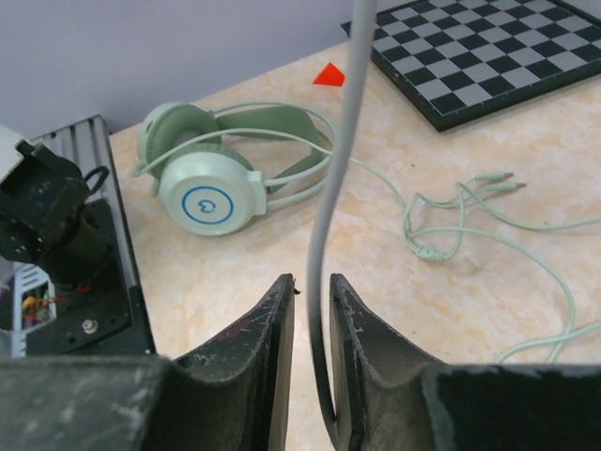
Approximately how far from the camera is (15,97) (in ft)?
1.989

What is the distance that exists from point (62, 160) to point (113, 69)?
1.040 feet

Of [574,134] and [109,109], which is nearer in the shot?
[574,134]

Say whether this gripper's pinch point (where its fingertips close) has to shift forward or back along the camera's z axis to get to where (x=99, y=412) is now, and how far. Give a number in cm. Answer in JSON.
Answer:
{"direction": "back", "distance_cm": 11.6}

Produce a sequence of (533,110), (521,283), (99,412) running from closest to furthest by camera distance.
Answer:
(99,412) → (521,283) → (533,110)

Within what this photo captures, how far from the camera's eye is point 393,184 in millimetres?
465

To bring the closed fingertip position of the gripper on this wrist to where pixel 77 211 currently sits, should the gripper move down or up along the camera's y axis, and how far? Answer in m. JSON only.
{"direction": "up", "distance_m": 0.034}

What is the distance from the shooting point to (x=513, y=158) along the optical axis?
0.456m

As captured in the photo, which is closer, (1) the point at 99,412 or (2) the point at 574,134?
(1) the point at 99,412

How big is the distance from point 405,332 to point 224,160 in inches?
9.31

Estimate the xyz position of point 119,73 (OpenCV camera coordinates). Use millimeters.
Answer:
(-276, -232, 636)

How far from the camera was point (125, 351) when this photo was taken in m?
0.391

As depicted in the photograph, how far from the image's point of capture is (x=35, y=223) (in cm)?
34.7

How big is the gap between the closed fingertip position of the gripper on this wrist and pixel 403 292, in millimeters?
252

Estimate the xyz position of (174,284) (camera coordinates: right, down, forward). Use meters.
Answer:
(-0.133, 0.062, 0.436)

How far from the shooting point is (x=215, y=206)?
42.2 cm

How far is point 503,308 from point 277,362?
1.035 feet

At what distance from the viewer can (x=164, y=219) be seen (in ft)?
1.637

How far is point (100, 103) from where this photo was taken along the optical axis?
0.657 metres

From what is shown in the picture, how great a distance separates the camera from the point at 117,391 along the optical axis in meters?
0.034

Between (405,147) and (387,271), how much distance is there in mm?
182

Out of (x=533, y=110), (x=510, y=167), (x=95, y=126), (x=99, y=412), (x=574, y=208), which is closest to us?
(x=99, y=412)

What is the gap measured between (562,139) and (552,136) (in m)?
0.011

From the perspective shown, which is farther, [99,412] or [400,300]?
[400,300]

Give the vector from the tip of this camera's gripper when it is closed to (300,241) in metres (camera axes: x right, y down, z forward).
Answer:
(-0.003, -0.005, 0.291)

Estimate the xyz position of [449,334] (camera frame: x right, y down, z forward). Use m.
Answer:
(0.130, 0.095, 0.346)

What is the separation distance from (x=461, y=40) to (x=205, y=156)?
435 millimetres
